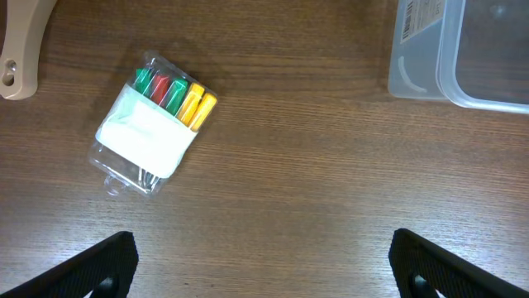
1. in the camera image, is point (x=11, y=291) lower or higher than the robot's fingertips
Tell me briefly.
In the camera image, point (x=11, y=291) appears lower than the robot's fingertips.
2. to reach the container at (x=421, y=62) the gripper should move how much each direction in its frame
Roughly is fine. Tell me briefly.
0.10 metres to the right, 0.05 metres up and 0.11 metres forward in the hand's frame.
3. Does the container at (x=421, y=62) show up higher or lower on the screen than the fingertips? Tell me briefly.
The container at (x=421, y=62) is higher in the picture.
